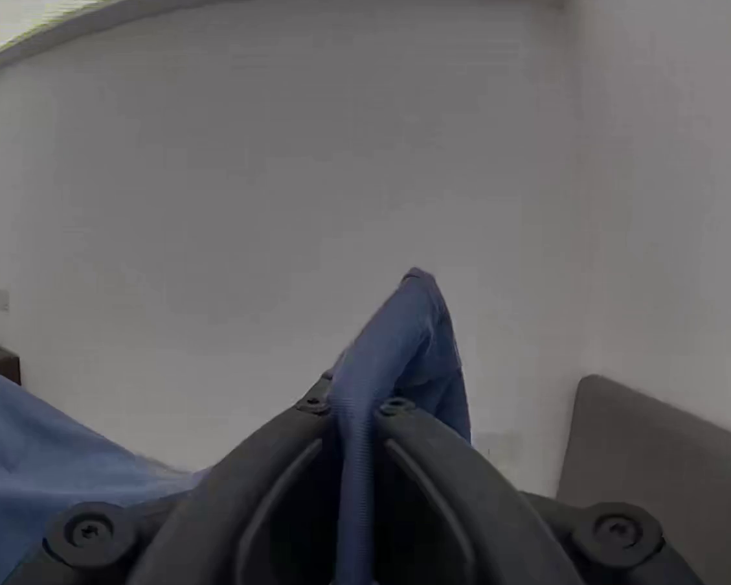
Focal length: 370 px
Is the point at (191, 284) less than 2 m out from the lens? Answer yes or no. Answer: Yes
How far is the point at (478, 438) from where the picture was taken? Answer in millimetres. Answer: That's 1092 mm.
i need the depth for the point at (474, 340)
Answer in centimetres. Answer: 108.5 cm, roughly.
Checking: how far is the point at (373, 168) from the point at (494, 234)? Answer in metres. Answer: It comes to 0.427 m.
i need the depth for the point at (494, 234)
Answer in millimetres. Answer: The point at (494, 234) sits about 1073 mm away.
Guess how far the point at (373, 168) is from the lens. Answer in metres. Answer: Maybe 1.092 m.
